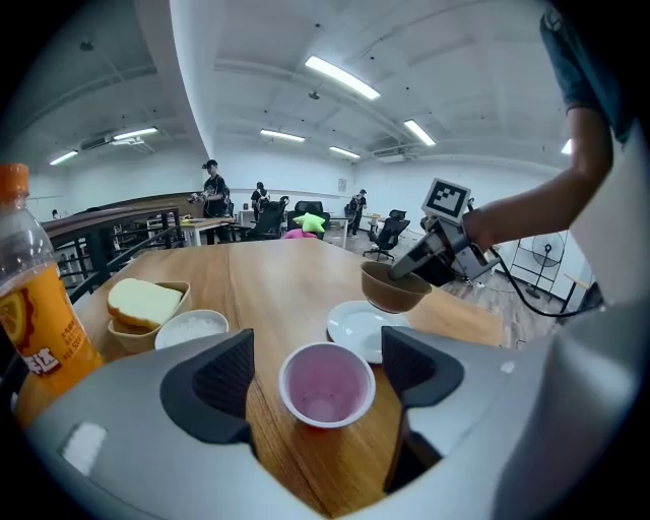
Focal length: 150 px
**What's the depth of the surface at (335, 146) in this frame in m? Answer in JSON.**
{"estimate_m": 4.58}

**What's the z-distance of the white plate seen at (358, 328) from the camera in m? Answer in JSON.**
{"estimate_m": 0.26}

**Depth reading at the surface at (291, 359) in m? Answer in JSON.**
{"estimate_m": 0.13}

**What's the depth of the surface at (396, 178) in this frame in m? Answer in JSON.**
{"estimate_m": 5.10}

